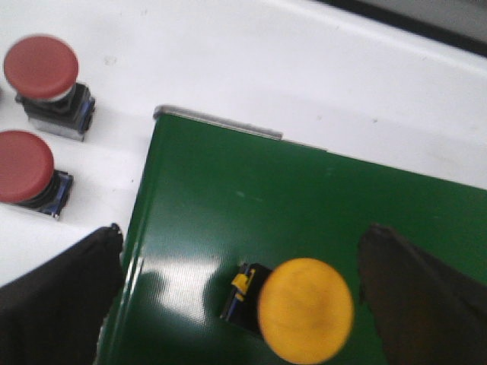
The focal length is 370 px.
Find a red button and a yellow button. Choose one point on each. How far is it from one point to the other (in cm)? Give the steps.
Red button: pixel (26, 156), depth ~ 19.5 cm
Yellow button: pixel (315, 307), depth ~ 16.1 cm
Difference in the image plane ~ 15.8 cm
Depth difference = 19.5 - 16.1 = 3.4 cm
Distance = sqrt(difference in the image plane**2 + depth difference**2) = sqrt(15.8**2 + 3.4**2) = 16.2 cm
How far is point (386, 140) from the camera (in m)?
0.341
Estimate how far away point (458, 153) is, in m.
0.355
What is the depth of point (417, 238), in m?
0.244
